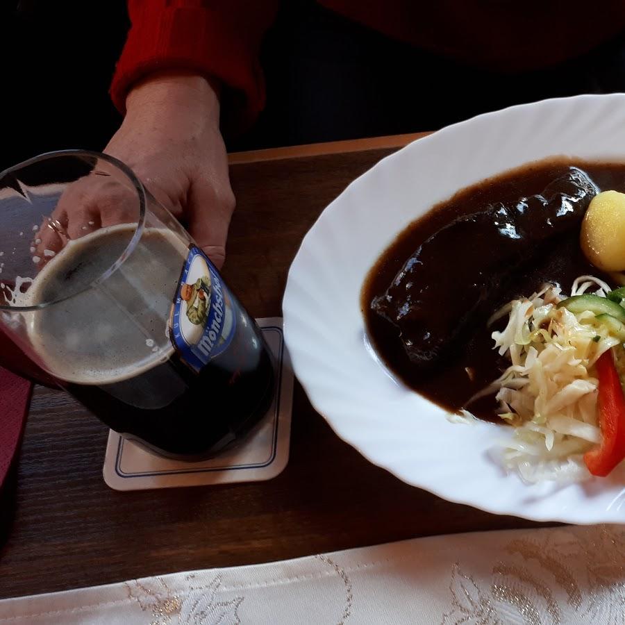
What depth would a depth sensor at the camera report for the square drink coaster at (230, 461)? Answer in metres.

Around 0.465 meters.

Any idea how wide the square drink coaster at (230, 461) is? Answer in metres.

Around 0.099 meters.

